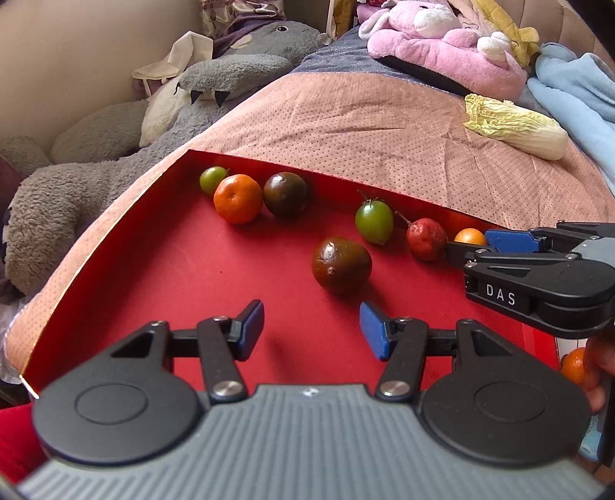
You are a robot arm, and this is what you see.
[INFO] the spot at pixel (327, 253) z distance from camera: 179 mm
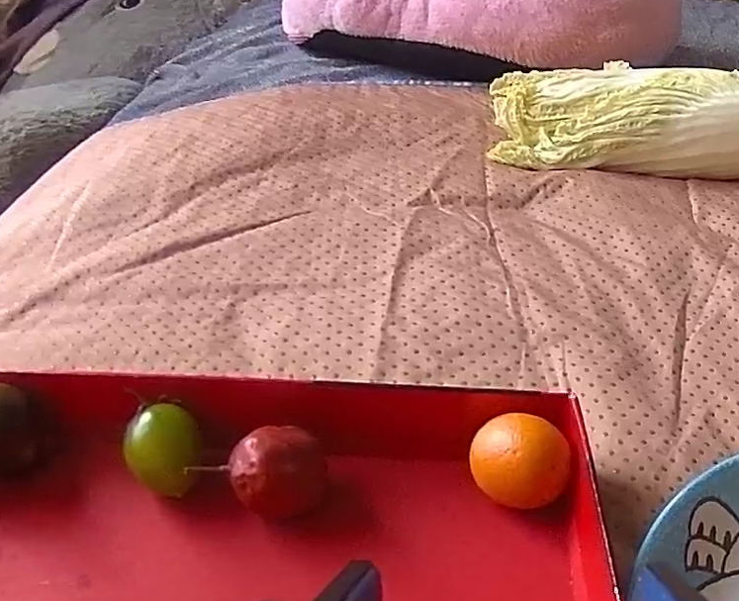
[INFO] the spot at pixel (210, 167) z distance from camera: 467 mm
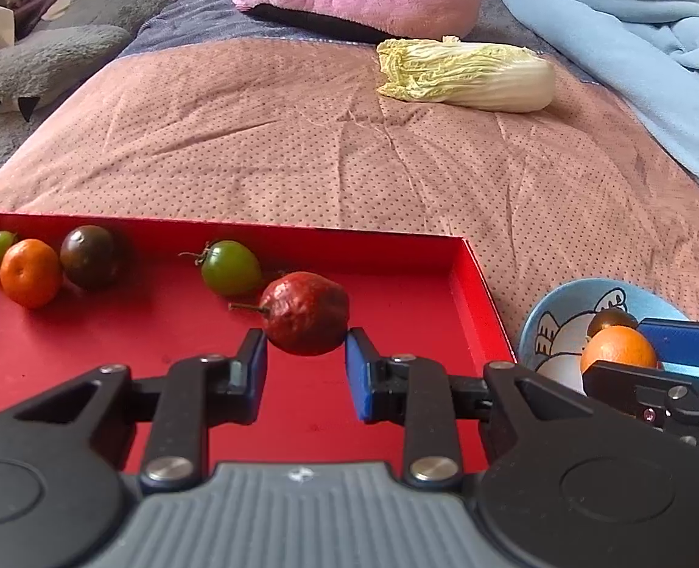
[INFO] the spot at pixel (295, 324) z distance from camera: 149 mm
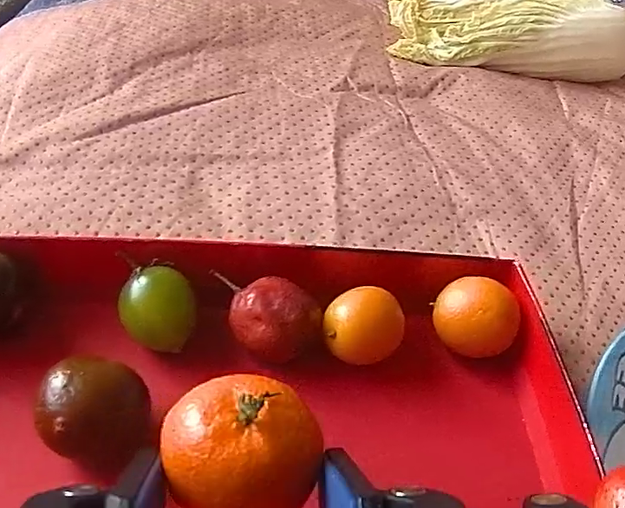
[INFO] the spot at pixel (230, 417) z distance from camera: 140 mm
